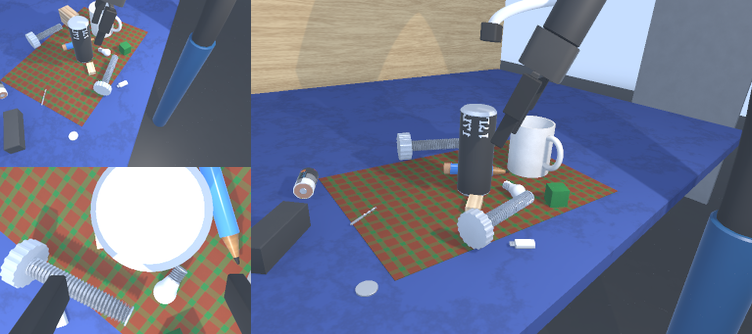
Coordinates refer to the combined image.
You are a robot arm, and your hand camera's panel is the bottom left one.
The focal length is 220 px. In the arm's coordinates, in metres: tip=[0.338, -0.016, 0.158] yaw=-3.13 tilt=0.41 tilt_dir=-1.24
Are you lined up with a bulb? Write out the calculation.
Bulb: pixel (169, 286)
Going straight down, the gripper lands at: (159, 260)
Error right in the image ≈ 0.011 m
Error up in the image ≈ -0.021 m
Image right, in the arm's axes = (cos(yaw), sin(yaw)) = (cos(-3.13), sin(-3.13)) = (-1.000, -0.012)
Image up, in the arm's axes = (-sin(yaw), cos(yaw)) = (0.012, -1.000)
Move = error right × image right + error up × image up = 0.011 × (-1.000, -0.012) + (-0.021) × (0.012, -1.000) = (-0.011, 0.021) m
Target = tip + move = (0.338, -0.016) + (-0.011, 0.021) = (0.327, 0.005) m
Length of the move = √((-0.011)² + 0.021²) = 0.024 m
Lined up (within 0.02 m)? 0.024 ≥ 0.02, so no
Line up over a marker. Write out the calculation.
Marker: pixel (220, 200)
Going straight down, the gripper lands at: (159, 260)
Error right in the image ≈ 0.057 m
Error up in the image ≈ 0.058 m
Image right, in the arm's axes = (cos(yaw), sin(yaw)) = (cos(-3.13), sin(-3.13)) = (-1.000, -0.012)
Image up, in the arm's axes = (-sin(yaw), cos(yaw)) = (0.012, -1.000)
Move = error right × image right + error up × image up = 0.057 × (-1.000, -0.012) + 0.058 × (0.012, -1.000) = (-0.056, -0.059) m
Target = tip + move = (0.338, -0.016) + (-0.056, -0.059) = (0.282, -0.075) m
Length of the move = √((-0.056)² + (-0.059)²) = 0.081 m
Lined up before the move (within 0.02 m)? 0.081 ≥ 0.02, so no
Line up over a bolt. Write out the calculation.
Bolt: pixel (40, 270)
Going straight down, the gripper lands at: (159, 260)
Error right in the image ≈ -0.112 m
Error up in the image ≈ -0.006 m
Image right, in the arm's axes = (cos(yaw), sin(yaw)) = (cos(-3.13), sin(-3.13)) = (-1.000, -0.012)
Image up, in the arm's axes = (-sin(yaw), cos(yaw)) = (0.012, -1.000)
Move = error right × image right + error up × image up = -0.112 × (-1.000, -0.012) + (-0.006) × (0.012, -1.000) = (0.112, 0.007) m
Target = tip + move = (0.338, -0.016) + (0.112, 0.007) = (0.450, -0.009) m
Length of the move = √(0.112² + 0.007²) = 0.112 m
Lined up before the move (within 0.02 m)? 0.112 ≥ 0.02, so no
